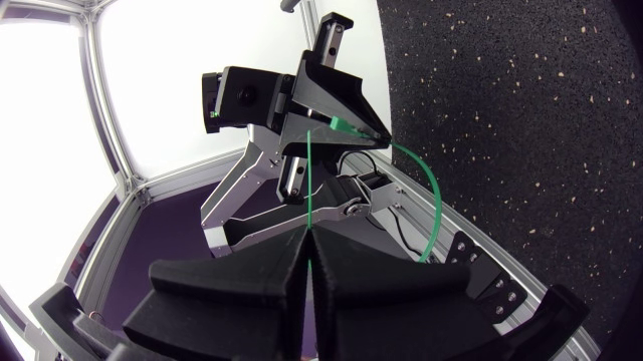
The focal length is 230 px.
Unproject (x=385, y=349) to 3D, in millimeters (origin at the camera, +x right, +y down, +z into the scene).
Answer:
(12, 29, 26)

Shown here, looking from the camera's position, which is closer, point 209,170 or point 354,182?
point 354,182

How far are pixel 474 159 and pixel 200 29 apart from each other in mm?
770

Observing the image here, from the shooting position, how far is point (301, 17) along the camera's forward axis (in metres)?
0.630

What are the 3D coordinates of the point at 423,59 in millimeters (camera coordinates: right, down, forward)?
(167, -165, 286)

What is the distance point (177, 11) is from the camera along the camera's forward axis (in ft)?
1.631

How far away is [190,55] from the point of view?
22.80 inches

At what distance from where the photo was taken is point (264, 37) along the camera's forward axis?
62.9cm

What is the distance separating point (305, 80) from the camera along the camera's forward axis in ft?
0.458

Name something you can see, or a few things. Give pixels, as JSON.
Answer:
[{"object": "looped green cable tie", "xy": [309, 181]}]

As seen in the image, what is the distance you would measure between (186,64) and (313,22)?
0.426 metres

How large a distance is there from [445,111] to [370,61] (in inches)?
9.17

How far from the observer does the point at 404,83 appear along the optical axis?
35.1 centimetres

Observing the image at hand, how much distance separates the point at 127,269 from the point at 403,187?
884 millimetres

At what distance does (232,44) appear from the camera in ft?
1.997

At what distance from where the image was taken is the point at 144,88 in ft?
1.852

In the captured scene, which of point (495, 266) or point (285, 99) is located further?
point (495, 266)

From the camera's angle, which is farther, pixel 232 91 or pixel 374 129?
pixel 232 91
